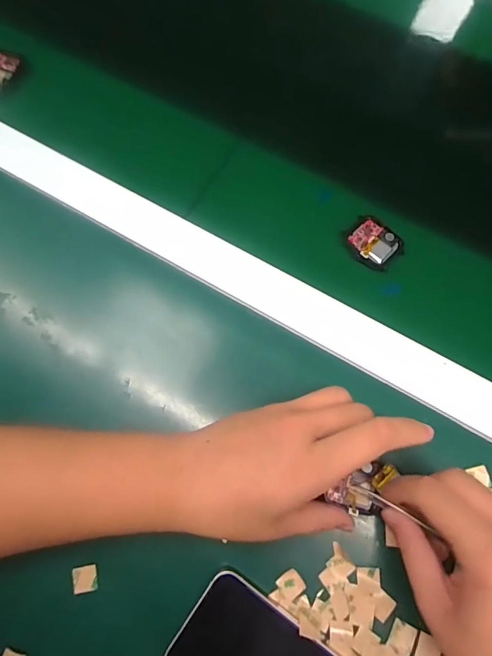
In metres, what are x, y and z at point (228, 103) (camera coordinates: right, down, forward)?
(-0.026, -0.332, 0.597)

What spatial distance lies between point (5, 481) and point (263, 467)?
5.83 inches

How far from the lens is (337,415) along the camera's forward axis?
0.24m

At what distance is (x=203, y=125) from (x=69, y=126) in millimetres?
195

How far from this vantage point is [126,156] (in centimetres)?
51.8

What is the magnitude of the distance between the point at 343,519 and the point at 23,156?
0.74 meters

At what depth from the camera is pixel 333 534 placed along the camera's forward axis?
0.920ft

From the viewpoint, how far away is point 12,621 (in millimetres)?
266

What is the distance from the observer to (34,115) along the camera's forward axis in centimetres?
40.9

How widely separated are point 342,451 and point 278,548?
0.358 ft

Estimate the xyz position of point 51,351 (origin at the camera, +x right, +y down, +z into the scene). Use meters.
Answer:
(-0.482, 0.058, 0.999)

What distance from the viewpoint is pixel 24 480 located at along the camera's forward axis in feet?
0.76

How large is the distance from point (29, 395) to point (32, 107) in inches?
33.79

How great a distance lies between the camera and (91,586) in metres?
0.27

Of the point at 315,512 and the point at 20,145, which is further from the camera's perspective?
the point at 20,145

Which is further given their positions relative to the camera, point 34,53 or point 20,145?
point 20,145

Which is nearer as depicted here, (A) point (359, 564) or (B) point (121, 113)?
(A) point (359, 564)

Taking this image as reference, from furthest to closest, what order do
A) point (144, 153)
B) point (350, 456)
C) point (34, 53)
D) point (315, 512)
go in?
point (144, 153)
point (34, 53)
point (315, 512)
point (350, 456)

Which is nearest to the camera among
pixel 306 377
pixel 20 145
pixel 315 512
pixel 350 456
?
pixel 350 456

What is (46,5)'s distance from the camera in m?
0.52

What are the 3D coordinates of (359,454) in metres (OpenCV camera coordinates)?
(0.062, 0.069, 0.219)

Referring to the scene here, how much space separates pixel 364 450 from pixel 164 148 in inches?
19.05

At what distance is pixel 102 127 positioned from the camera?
1.554 feet
